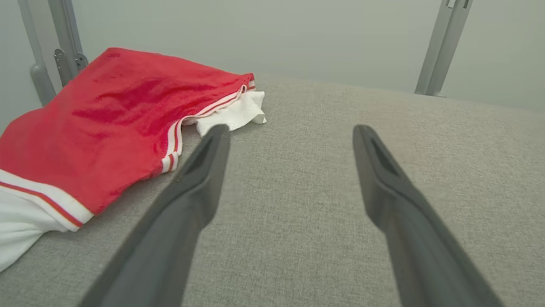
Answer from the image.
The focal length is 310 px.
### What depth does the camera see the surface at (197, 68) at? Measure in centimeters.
35.7cm

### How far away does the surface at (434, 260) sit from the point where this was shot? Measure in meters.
0.067m

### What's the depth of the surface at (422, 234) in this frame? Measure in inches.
2.9in

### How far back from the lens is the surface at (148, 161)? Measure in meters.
0.278m

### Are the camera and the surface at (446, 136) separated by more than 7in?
yes

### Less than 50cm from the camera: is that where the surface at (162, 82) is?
yes

